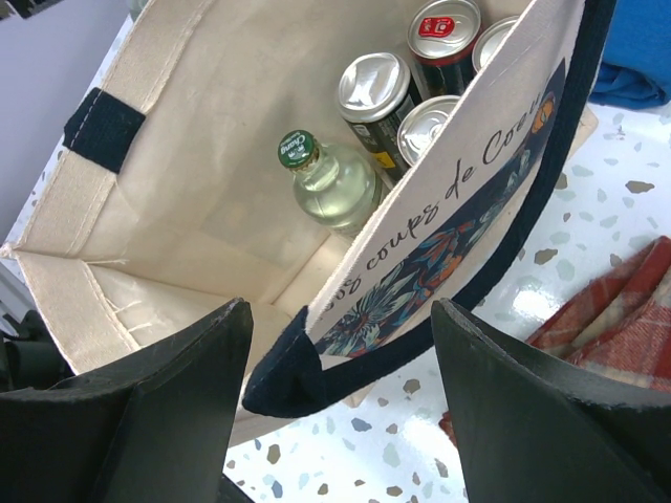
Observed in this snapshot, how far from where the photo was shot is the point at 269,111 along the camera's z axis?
0.988 ft

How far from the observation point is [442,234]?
0.23 meters

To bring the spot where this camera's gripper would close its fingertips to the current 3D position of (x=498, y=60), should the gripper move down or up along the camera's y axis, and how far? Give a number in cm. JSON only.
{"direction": "up", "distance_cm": 9.1}

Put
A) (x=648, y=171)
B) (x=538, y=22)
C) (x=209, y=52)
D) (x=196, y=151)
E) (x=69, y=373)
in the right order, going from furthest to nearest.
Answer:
1. (x=69, y=373)
2. (x=648, y=171)
3. (x=196, y=151)
4. (x=209, y=52)
5. (x=538, y=22)

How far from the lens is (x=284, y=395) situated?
0.16 m

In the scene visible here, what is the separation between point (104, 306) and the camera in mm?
220

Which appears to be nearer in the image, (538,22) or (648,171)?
(538,22)

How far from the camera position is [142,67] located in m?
0.23

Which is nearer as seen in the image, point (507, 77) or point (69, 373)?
point (507, 77)

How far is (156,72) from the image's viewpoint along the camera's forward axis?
0.23 metres

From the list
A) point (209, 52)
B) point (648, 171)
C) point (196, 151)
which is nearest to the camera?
point (209, 52)

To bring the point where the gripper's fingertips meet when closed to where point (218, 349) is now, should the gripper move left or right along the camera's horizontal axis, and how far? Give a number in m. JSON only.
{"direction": "left", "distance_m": 0.032}

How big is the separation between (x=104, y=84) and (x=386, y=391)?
318 millimetres

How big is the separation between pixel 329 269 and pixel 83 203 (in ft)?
0.79

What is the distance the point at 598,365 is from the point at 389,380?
0.561 feet

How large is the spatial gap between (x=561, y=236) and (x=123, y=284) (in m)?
0.34

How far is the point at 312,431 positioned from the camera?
1.308ft

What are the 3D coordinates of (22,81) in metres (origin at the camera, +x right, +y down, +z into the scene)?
(-0.475, -0.261, 0.602)

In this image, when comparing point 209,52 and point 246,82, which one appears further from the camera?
point 246,82

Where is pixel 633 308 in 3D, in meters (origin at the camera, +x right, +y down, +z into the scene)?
(0.206, 0.036, 0.289)

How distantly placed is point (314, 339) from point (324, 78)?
0.764ft

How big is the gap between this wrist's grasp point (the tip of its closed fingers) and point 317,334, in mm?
27

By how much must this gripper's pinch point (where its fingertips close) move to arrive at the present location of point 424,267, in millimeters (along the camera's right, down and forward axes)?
(49, -12, 96)

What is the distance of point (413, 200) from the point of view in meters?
0.18

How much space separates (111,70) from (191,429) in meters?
0.21

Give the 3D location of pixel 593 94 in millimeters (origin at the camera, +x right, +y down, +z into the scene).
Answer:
(222, -145, 363)

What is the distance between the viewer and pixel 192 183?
27.8 centimetres
